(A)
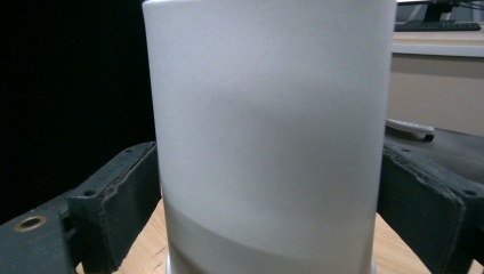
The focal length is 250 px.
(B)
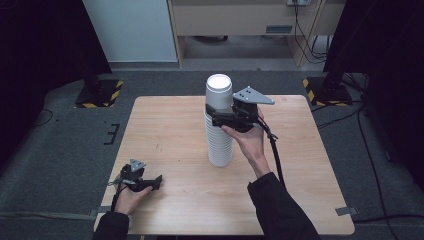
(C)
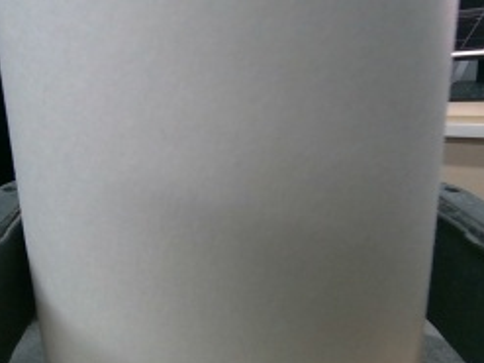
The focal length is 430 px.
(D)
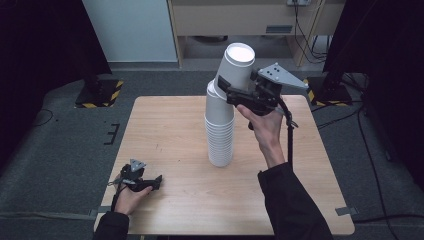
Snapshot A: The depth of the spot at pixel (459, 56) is 104.1 centimetres.
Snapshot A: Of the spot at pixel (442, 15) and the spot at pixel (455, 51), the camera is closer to the spot at pixel (455, 51).
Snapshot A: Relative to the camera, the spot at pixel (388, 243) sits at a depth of 38.6 centimetres.
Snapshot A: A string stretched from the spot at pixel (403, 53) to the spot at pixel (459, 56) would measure 20.4 centimetres.
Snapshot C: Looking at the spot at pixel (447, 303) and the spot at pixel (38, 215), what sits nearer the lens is the spot at pixel (38, 215).
